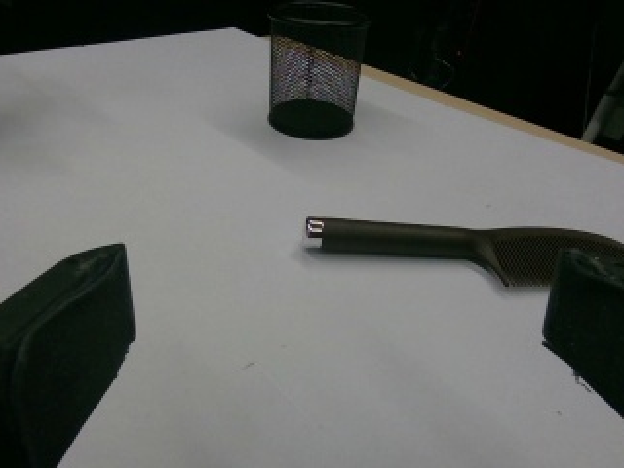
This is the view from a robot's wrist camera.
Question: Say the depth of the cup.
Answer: Around 34.3 cm

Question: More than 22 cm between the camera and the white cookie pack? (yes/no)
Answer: Not in this picture

